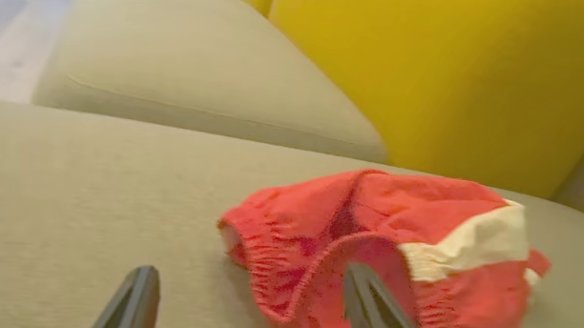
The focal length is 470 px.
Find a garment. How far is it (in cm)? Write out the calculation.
Position in the image: (400, 218)
Opposite edges: (222, 238), (533, 287)
Size in pixels = sqrt((533 - 222)^2 + (287 - 238)^2) = 315 px
Physical size ≈ 19.2 cm
Depth = focal length * physical size / size in pixels = 470 * 19.2 / 315 = 28.6 cm
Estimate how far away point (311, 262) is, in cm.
26.5
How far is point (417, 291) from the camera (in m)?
0.233
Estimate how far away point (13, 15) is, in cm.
188.3
